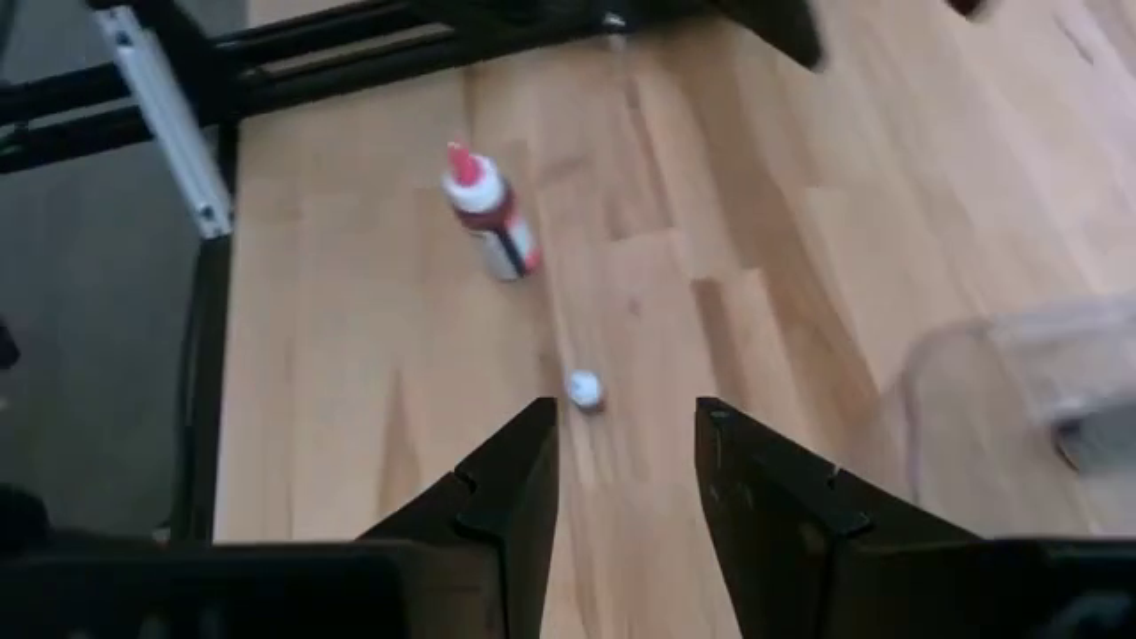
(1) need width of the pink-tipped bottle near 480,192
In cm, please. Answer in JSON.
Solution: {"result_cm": 2.9}
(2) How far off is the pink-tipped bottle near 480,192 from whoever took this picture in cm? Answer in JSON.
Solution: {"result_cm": 29.3}
